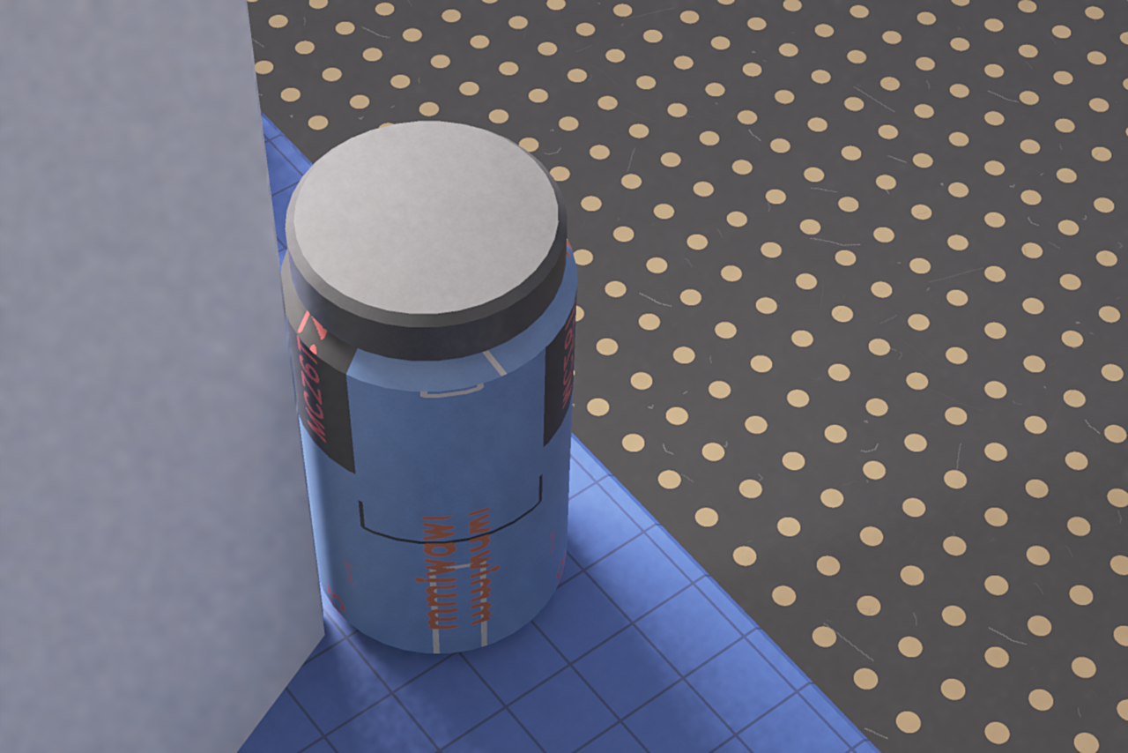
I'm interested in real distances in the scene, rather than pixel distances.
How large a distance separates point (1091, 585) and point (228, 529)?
3.852ft

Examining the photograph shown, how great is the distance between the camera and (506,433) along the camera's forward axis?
46.4cm

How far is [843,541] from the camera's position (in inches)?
61.05

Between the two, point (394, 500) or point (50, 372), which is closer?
point (50, 372)

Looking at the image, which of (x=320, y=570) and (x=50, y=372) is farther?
(x=320, y=570)

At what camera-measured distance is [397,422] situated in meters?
0.453

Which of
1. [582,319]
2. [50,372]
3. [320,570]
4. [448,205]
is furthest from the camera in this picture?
[582,319]

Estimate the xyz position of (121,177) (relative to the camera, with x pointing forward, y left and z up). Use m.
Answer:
(0.359, 0.076, 0.034)

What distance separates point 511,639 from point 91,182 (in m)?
0.221

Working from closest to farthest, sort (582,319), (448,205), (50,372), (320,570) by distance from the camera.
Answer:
(50,372), (448,205), (320,570), (582,319)

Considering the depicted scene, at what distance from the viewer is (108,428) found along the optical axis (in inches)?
15.37

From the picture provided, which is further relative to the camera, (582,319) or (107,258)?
(582,319)

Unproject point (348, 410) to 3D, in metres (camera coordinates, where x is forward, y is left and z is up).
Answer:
(0.457, 0.047, -0.007)

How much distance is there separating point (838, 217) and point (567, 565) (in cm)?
124.2

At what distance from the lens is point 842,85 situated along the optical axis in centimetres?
185.9

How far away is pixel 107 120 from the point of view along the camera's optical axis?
348 mm

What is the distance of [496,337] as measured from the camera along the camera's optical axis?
0.441 metres

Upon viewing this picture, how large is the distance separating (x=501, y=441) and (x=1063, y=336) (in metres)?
1.285

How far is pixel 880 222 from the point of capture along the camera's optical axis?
69.10 inches

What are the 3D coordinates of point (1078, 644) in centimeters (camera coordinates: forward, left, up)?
(149.9, -36.8, -19.1)

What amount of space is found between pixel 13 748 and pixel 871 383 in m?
1.288

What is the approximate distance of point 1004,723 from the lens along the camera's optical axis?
4.782 ft
